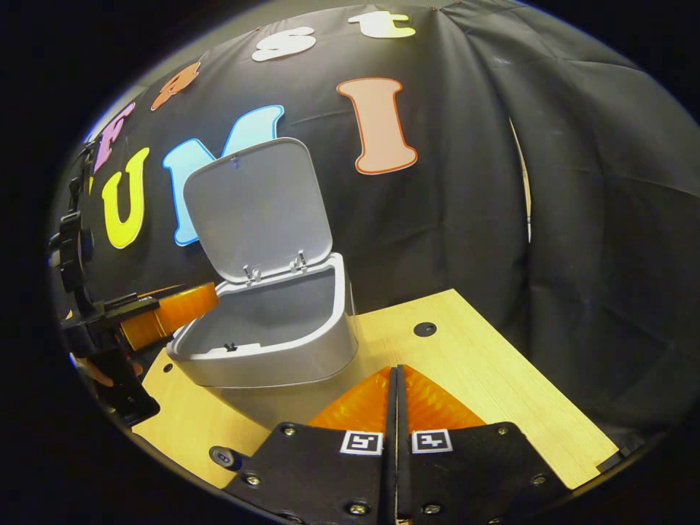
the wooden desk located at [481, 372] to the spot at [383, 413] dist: 33.6 cm
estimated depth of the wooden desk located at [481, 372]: 30.8 cm
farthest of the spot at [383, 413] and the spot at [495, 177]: the spot at [495, 177]
